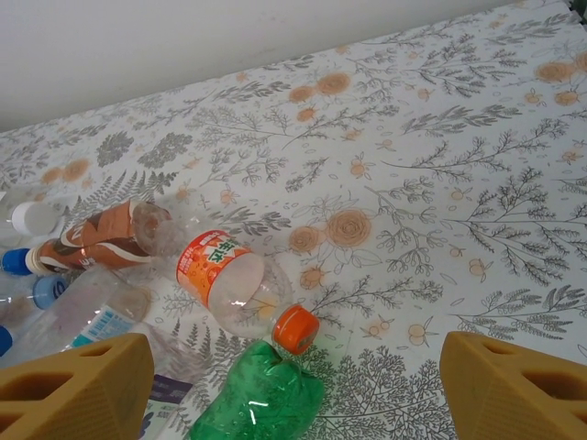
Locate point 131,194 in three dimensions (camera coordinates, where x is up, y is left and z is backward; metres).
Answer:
(0.029, 0.193, -0.428)

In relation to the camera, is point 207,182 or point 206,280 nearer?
point 206,280

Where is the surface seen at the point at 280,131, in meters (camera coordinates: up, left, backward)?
(0.100, 0.016, -0.413)

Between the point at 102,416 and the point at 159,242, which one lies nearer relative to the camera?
the point at 102,416

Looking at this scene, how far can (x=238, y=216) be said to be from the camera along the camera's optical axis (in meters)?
0.364

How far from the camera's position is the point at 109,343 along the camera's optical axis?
8.4 centimetres

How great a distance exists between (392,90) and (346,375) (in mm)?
300

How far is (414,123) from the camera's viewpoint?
364 mm

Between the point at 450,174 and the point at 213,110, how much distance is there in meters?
0.304

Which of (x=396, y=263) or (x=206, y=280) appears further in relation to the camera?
(x=396, y=263)

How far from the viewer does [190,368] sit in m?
0.268

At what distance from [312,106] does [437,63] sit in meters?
0.146

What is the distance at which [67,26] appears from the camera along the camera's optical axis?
50.3 cm

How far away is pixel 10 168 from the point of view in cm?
53.5

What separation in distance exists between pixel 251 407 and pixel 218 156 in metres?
0.283

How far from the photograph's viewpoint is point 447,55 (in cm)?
40.3

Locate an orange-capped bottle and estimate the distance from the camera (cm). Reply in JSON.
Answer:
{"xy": [234, 280], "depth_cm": 25.9}

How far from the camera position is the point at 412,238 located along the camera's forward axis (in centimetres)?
30.0
